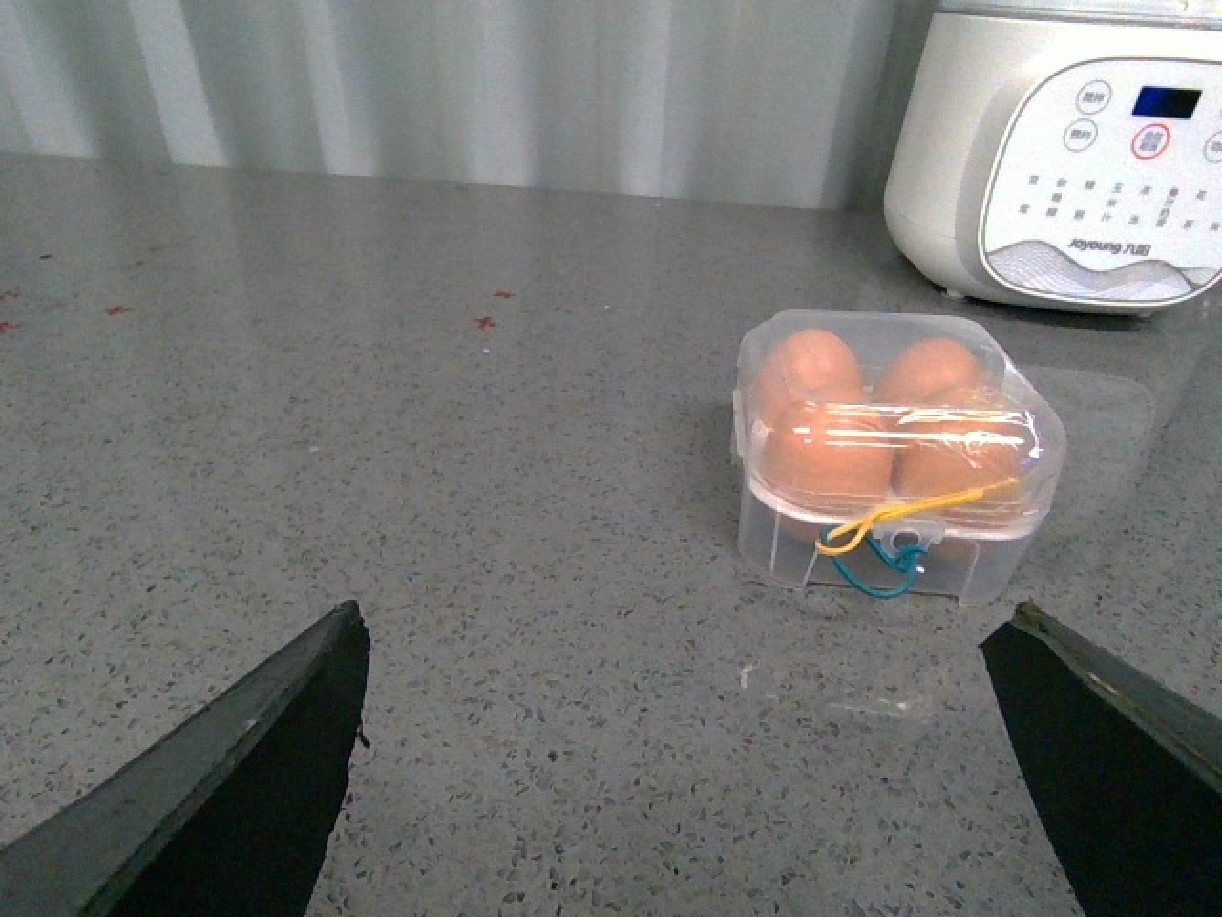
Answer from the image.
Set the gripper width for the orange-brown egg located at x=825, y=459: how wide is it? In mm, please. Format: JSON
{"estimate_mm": 40}

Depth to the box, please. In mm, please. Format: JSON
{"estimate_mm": 233}

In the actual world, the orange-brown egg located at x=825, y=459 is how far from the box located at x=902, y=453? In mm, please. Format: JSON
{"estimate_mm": 23}

